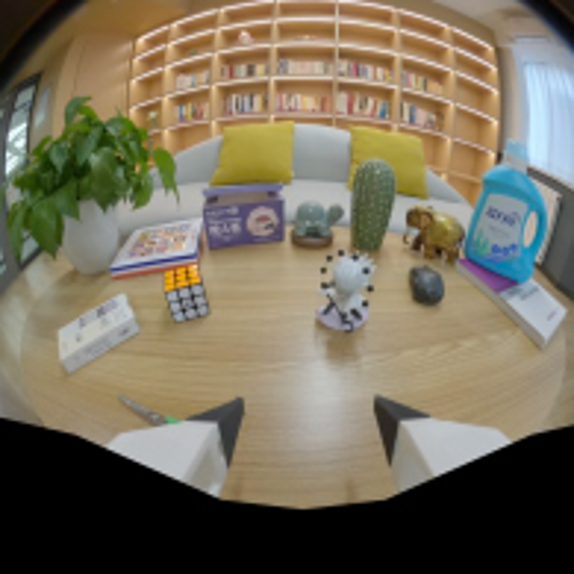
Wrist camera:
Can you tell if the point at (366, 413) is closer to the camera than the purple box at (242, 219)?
Yes.
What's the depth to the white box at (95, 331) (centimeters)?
27.1 centimetres.
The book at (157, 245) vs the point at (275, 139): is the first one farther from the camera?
No.
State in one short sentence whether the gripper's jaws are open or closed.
The gripper's jaws are open.
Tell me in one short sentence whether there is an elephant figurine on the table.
Yes, there is an elephant figurine on the table.
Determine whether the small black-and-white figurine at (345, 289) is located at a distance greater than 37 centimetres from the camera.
No.
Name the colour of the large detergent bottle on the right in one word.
Blue
